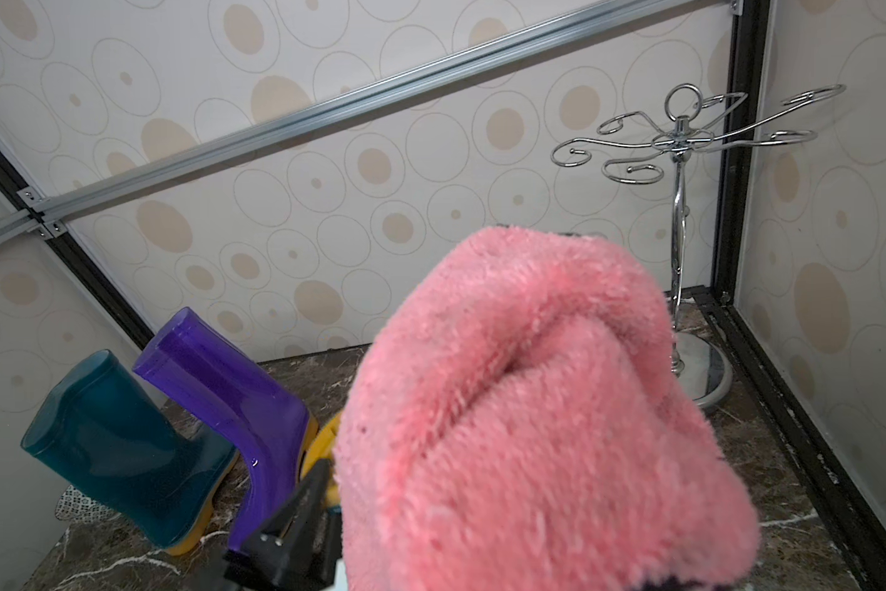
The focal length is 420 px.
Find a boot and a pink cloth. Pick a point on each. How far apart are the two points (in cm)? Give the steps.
Boot: at (102, 436), depth ≈ 53.3 cm
Pink cloth: at (540, 486), depth ≈ 6.4 cm
Difference in the image plane ≈ 47.2 cm
Depth difference = 53.3 - 6.4 = 46.9 cm
Distance = √(difference in the image plane² + depth difference²) = √(47.2² + 46.9²) = 66.5 cm
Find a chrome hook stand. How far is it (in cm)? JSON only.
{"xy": [702, 371], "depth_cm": 57.4}
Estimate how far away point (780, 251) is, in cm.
57.4
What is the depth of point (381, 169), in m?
0.708
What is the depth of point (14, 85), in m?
0.686
